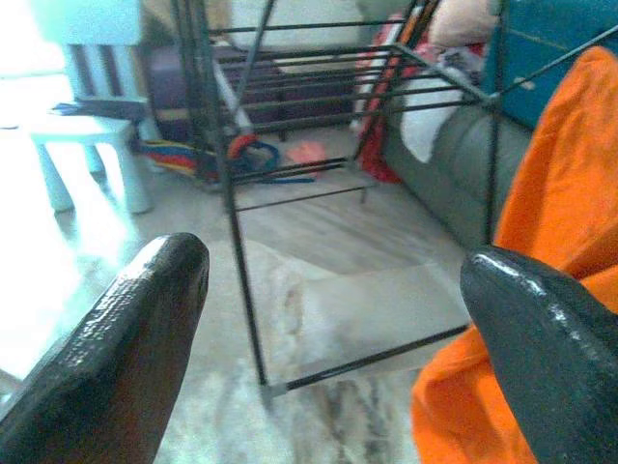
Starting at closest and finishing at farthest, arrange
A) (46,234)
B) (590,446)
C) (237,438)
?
(590,446) → (237,438) → (46,234)

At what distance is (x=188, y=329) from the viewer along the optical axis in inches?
3.49

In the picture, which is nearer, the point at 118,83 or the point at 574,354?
the point at 574,354

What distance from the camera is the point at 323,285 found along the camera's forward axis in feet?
3.526

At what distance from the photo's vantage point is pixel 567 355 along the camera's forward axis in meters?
0.064

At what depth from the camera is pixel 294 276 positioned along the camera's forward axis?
3.587 feet

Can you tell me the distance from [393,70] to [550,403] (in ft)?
3.693

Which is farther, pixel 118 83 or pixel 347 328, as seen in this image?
pixel 118 83

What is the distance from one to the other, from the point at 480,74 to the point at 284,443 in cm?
101.7

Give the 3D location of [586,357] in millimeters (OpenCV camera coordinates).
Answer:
(42, 19, 60)

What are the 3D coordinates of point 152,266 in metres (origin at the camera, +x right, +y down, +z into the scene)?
(-0.032, 0.007, 0.078)

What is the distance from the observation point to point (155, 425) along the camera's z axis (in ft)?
0.240

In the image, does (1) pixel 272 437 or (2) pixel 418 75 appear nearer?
(1) pixel 272 437

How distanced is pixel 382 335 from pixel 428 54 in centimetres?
80.9

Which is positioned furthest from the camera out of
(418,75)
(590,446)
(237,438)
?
(418,75)

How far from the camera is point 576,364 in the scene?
0.062 m

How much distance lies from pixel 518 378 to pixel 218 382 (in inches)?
34.37

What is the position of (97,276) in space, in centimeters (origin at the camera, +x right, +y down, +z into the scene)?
(-59.2, 12.5, 106.3)

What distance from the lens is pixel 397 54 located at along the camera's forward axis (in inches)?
40.14

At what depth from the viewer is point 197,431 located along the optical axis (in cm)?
78.0

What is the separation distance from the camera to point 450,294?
107.7 centimetres

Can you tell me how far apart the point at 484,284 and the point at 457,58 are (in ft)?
3.771
